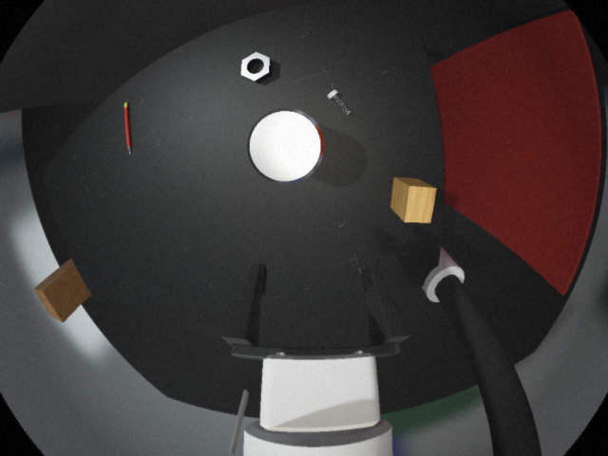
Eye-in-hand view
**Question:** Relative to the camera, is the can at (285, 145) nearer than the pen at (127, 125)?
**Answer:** Yes.

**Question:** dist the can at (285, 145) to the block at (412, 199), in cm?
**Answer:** approx 17.1 cm

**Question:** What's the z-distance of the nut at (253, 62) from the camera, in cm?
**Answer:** It's roughly 23.2 cm from the lens.

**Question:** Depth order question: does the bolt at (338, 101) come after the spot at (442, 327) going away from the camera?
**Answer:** No.

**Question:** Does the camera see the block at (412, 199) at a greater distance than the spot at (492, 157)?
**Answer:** No.

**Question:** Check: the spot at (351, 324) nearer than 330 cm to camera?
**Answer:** Yes.

